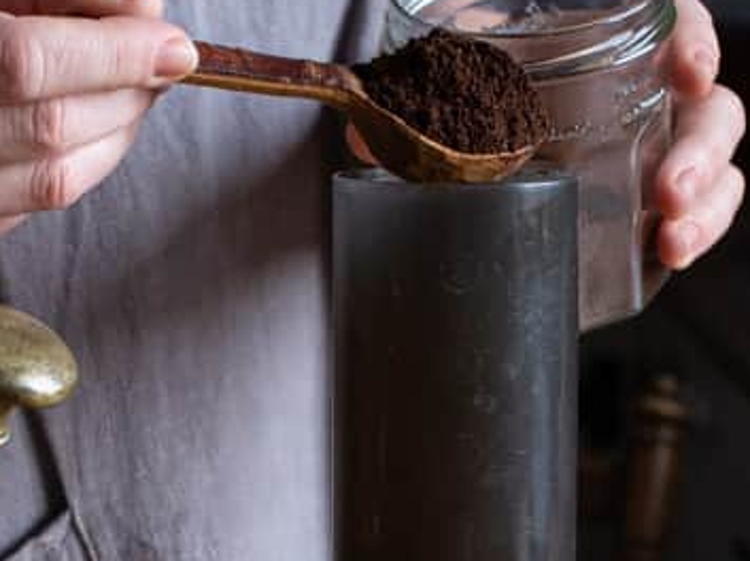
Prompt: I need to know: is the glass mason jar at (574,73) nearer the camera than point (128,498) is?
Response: Yep

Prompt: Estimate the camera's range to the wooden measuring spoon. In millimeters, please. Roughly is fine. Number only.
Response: 928

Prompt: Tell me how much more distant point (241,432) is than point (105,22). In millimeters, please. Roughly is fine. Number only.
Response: 246

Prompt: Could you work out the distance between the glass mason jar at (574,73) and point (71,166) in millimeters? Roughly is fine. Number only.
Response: 147

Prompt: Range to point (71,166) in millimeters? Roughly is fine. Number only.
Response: 922

